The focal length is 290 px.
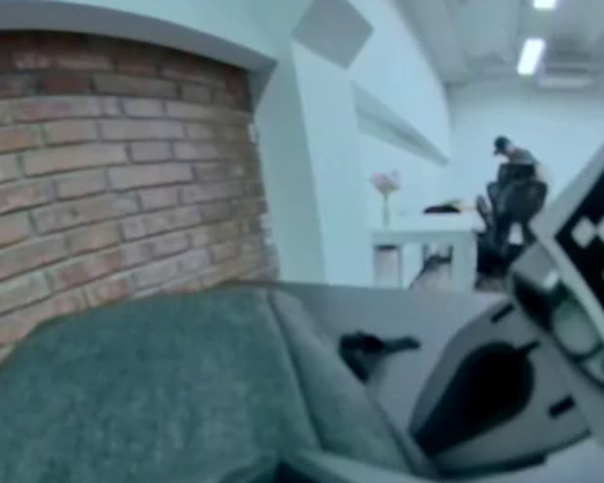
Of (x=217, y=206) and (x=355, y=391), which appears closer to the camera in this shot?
(x=355, y=391)

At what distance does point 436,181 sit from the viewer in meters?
3.696

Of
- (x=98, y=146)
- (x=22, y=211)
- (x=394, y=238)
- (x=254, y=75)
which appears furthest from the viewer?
(x=394, y=238)

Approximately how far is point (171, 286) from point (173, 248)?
3.83 inches

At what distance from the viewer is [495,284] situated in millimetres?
2313

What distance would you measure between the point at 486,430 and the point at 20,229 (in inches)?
27.08

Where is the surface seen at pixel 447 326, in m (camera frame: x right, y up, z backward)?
(0.224, -0.120, -0.403)

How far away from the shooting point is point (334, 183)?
3.324 ft

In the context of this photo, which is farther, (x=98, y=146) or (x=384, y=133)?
(x=384, y=133)

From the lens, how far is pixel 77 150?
0.504 m

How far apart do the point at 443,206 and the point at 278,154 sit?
238.1 centimetres

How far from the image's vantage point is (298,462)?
0.080 meters

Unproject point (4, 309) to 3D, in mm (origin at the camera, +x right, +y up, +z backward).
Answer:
(-531, -90, -353)

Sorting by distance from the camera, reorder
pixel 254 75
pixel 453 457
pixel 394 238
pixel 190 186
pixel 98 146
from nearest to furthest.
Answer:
1. pixel 453 457
2. pixel 98 146
3. pixel 190 186
4. pixel 254 75
5. pixel 394 238

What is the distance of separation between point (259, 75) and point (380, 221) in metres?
1.032

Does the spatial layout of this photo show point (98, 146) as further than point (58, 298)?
Yes

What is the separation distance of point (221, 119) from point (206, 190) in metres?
0.237

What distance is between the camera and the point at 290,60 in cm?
86.8

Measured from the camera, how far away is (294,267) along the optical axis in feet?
3.288

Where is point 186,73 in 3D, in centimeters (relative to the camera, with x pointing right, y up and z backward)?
(-30.5, 48.3, -74.8)

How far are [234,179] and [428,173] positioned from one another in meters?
3.053

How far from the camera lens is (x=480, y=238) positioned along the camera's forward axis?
2478 mm

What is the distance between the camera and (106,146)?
559 mm
